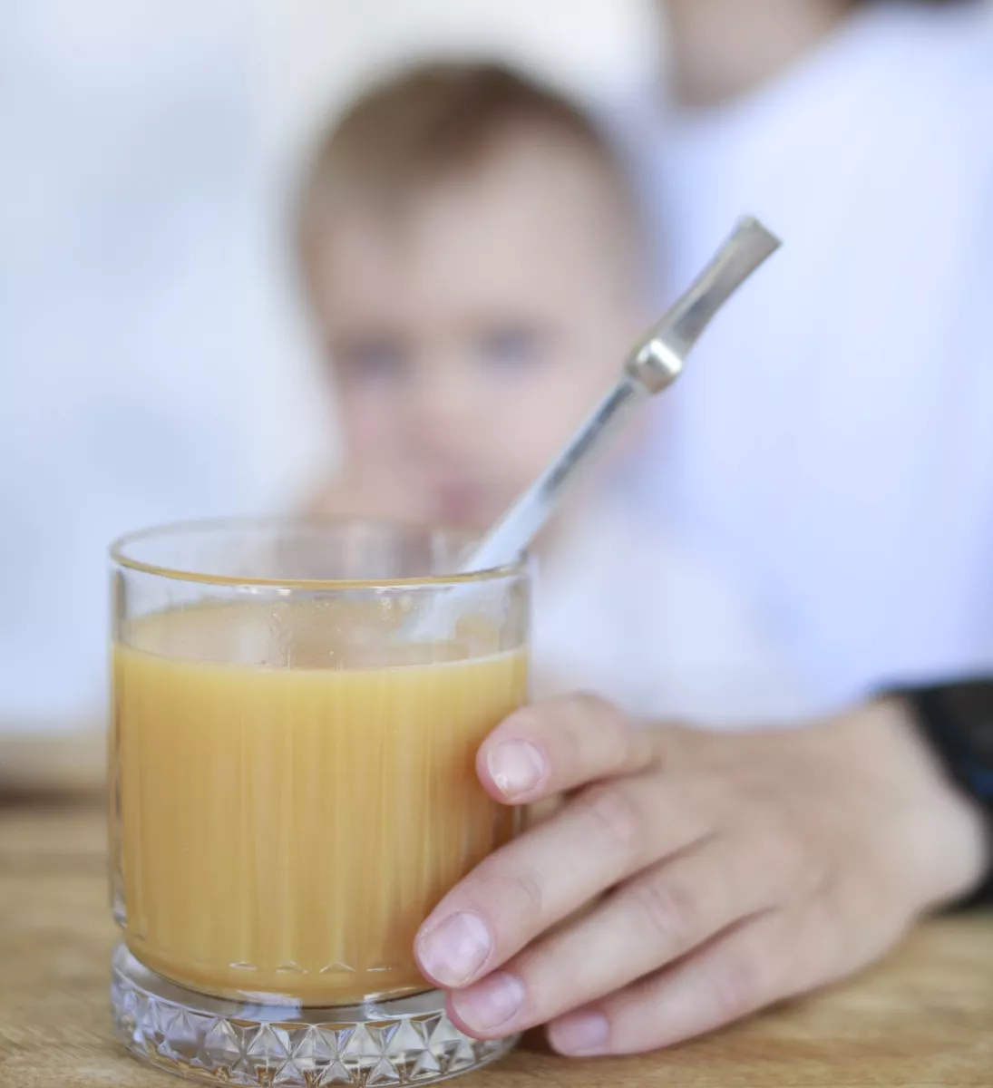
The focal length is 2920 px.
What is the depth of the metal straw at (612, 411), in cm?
52.0
